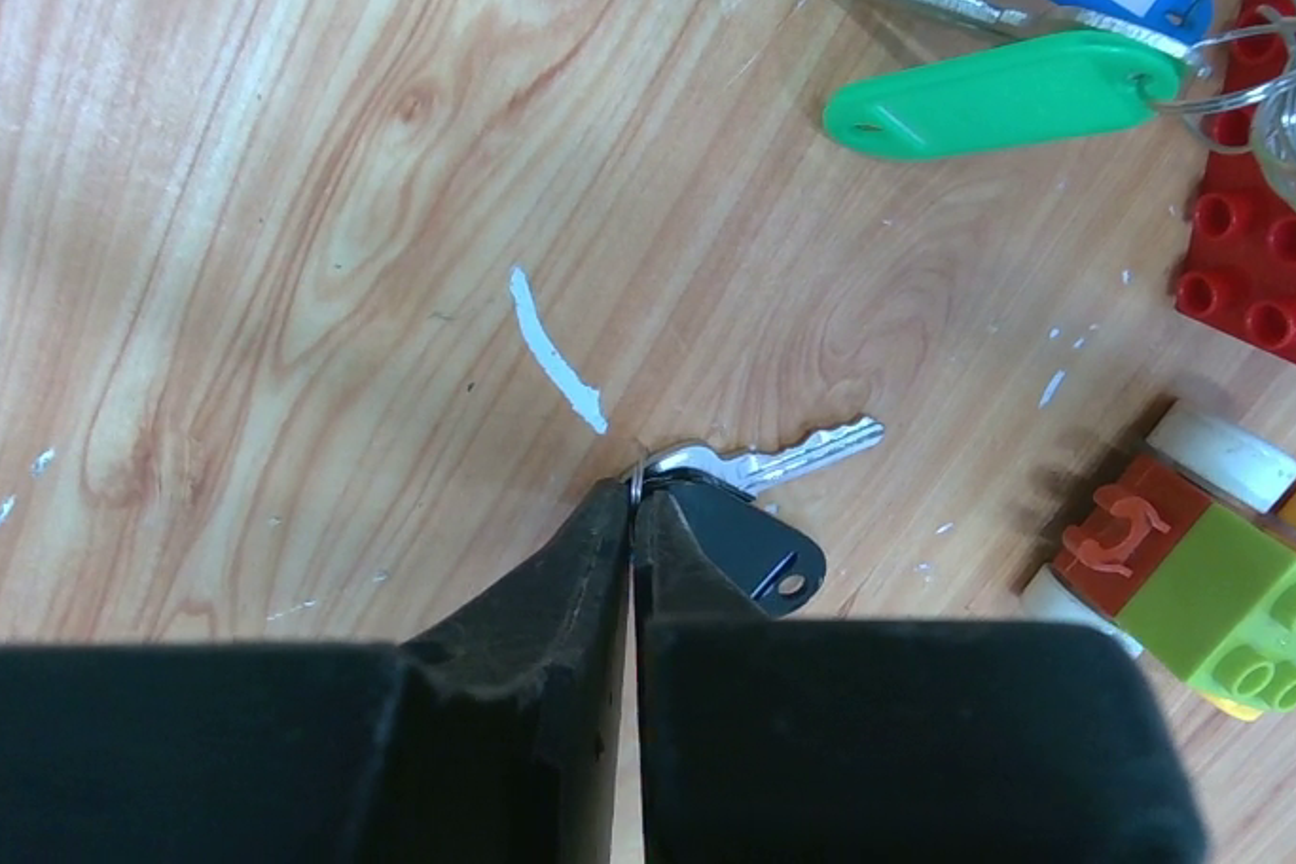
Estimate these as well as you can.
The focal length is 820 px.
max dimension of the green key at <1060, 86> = 49 millimeters.
